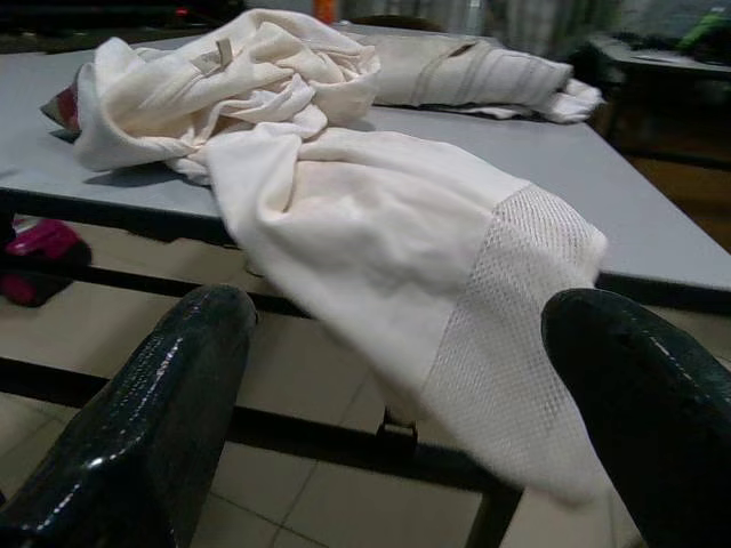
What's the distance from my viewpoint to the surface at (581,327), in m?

0.087

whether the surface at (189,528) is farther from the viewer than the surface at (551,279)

No.

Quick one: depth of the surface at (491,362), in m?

0.185

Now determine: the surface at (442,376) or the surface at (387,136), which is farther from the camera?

surface at (387,136)

